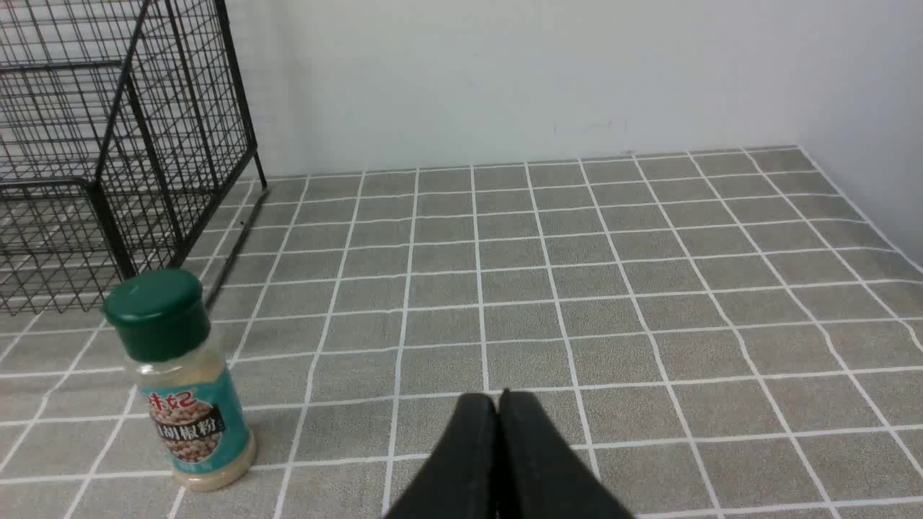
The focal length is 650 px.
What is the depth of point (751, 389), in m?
0.33
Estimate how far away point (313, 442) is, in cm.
32.2
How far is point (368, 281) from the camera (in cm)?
43.6
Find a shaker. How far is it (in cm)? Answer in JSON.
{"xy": [180, 379], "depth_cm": 26.6}
